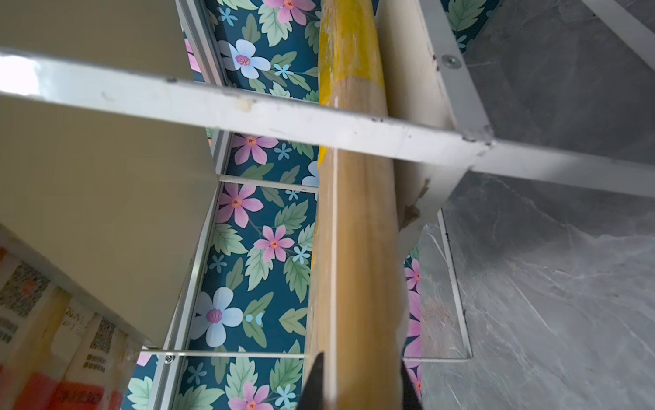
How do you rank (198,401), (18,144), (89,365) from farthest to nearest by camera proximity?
1. (198,401)
2. (89,365)
3. (18,144)

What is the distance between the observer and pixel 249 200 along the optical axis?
592 millimetres

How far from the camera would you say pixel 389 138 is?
0.258 ft

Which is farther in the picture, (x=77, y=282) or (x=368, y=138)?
(x=77, y=282)

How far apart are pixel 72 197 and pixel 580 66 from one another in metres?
0.354

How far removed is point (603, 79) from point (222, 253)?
560mm

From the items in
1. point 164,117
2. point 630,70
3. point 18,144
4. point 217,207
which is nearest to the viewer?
point 164,117

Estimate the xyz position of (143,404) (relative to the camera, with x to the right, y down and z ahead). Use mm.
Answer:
(-276, 284, 485)

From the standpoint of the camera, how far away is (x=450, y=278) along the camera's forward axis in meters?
0.385

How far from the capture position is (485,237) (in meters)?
0.320

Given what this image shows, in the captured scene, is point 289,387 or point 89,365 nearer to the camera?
point 89,365

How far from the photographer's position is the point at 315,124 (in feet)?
0.254

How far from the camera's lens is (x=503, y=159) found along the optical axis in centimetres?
8.2

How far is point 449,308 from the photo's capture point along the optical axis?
0.384 metres

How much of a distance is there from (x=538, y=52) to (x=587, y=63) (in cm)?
6.4

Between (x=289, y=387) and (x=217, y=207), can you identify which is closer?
(x=289, y=387)

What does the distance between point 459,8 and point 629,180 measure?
0.385 metres

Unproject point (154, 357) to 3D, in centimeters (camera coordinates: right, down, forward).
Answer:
(-27.3, 22.7, 50.3)

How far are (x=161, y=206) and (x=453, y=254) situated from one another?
34.3 cm

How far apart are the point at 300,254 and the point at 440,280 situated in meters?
0.266

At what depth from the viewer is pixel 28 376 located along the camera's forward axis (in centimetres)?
16.9

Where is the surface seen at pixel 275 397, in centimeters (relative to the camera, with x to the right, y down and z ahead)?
(-8.2, 29.9, 50.4)

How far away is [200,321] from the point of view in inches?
20.61
